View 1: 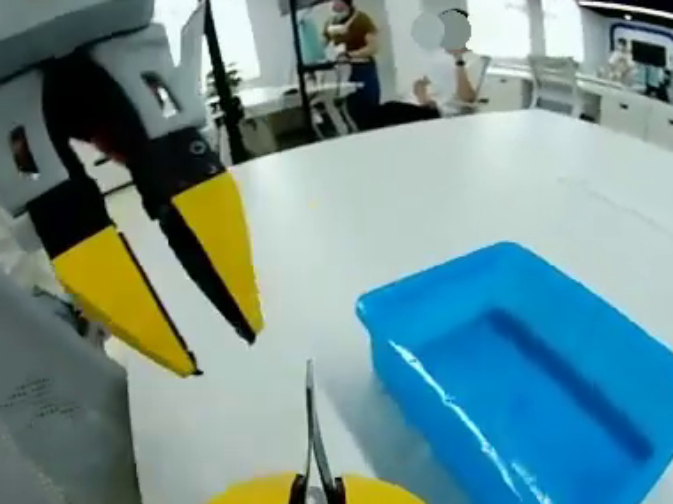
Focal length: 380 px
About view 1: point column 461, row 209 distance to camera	406 millimeters.
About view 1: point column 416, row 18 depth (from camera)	3340 millimeters.
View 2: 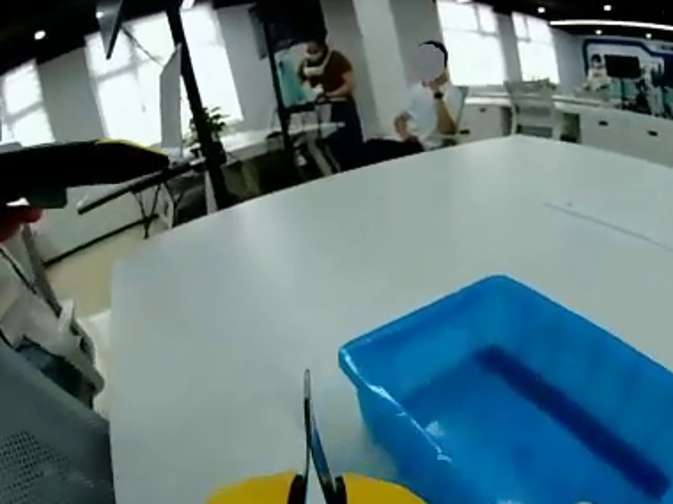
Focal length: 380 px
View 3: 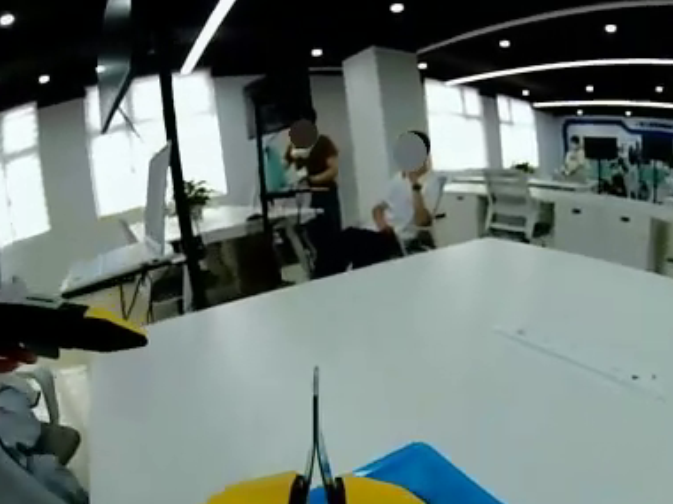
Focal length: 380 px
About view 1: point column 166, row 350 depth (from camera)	83 millimeters.
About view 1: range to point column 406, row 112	2039 millimeters.
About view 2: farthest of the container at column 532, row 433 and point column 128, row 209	Point column 128, row 209.
